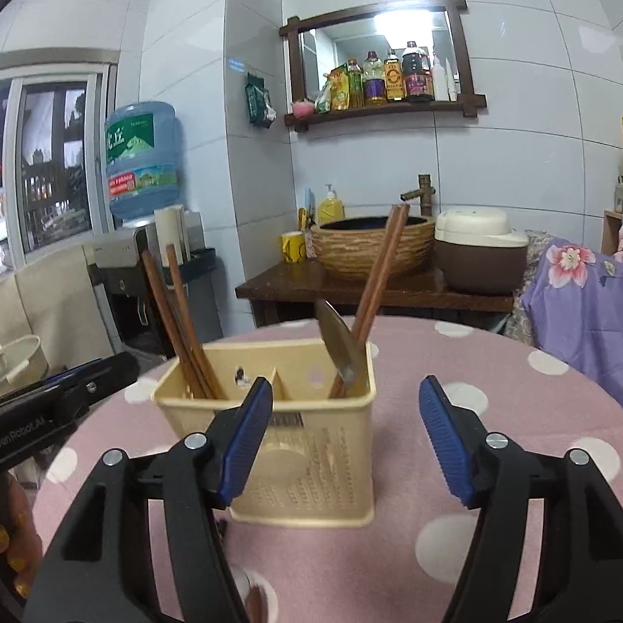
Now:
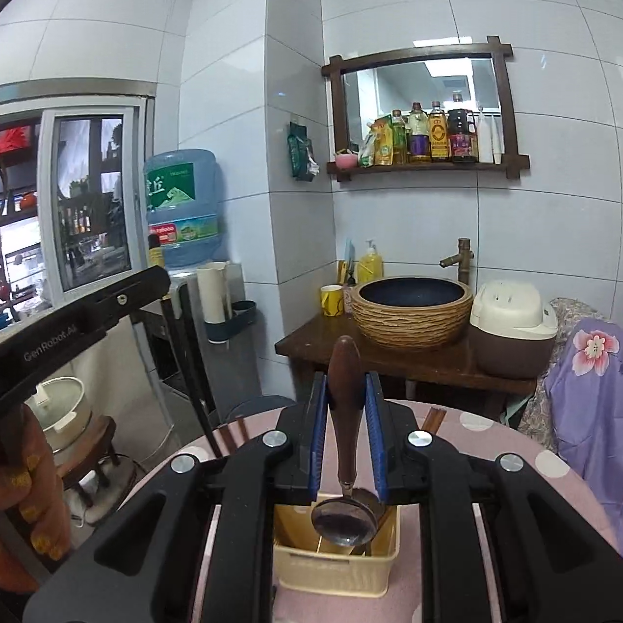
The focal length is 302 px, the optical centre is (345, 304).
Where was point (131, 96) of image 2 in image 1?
[95, 63]
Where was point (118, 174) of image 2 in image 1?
[80, 142]
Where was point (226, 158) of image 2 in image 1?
[185, 111]
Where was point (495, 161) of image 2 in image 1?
[451, 98]
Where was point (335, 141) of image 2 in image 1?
[292, 96]
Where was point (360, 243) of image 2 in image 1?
[320, 189]
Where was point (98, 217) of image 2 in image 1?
[60, 183]
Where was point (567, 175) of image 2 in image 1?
[524, 113]
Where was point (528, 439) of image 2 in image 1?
[515, 341]
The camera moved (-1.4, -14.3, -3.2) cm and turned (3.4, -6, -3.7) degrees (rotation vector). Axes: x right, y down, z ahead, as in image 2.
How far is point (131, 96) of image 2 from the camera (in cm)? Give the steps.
Same point in image 1: (95, 63)
Lens distortion: too large to triangulate
Depth: about 72.6 cm
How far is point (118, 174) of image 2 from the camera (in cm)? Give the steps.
Same point in image 1: (80, 142)
Lens distortion: too large to triangulate
Depth: about 83.7 cm
